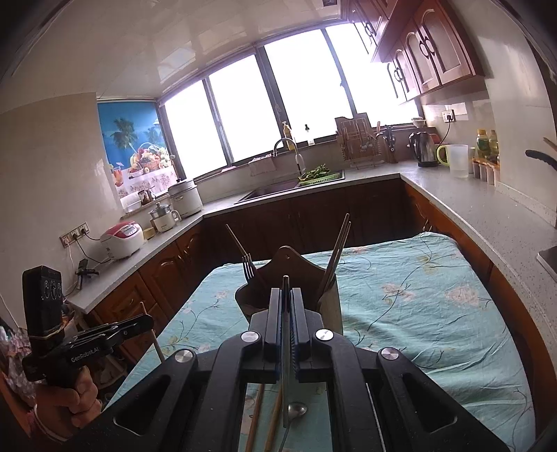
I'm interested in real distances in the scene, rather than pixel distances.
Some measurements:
dist pixel 452,316 to pixel 244,221? Answer in a sentence.
Pixel 452,316 and pixel 244,221 sit about 1.3 m from each other.
dist pixel 425,140 to pixel 251,248? Answer in a sentence.
Pixel 425,140 and pixel 251,248 sit about 1.4 m from each other.
dist pixel 306,73 to pixel 337,59? Answer in a sentence.
Pixel 306,73 and pixel 337,59 sit about 0.3 m from each other.
